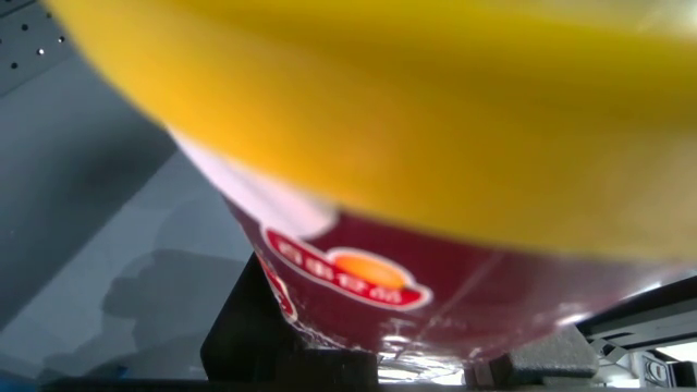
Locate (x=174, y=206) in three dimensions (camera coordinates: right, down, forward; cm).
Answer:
(-14.1, 0.4, 28.9)

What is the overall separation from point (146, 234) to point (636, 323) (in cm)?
37.3

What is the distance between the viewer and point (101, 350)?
0.218 m

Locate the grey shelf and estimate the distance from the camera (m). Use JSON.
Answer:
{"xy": [97, 250], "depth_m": 0.253}

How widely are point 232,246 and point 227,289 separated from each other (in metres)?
0.035

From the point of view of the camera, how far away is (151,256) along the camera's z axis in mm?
260

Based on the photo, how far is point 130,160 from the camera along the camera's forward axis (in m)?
0.303

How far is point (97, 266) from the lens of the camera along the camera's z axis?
24.7 cm

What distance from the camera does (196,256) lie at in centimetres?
26.8

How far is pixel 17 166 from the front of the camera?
0.905 feet

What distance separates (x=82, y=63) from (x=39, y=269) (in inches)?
8.82

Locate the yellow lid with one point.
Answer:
[413,120]

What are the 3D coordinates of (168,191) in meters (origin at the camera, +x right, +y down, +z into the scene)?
(-0.150, -0.009, 0.295)

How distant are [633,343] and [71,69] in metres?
0.555

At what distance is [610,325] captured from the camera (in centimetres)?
27.7

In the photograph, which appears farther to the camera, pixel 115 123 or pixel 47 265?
pixel 115 123

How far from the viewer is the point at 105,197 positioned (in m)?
0.278
